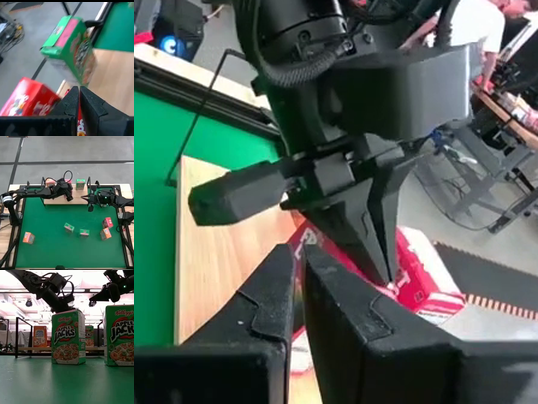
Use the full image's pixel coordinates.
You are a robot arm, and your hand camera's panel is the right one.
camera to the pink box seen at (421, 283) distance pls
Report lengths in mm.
about 297 millimeters
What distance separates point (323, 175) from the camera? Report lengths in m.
about 0.205 meters
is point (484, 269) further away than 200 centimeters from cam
yes
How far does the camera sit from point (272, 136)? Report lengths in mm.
about 669 millimeters
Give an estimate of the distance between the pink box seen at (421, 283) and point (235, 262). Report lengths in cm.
about 17.0 centimeters
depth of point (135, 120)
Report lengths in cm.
about 49.1 centimeters
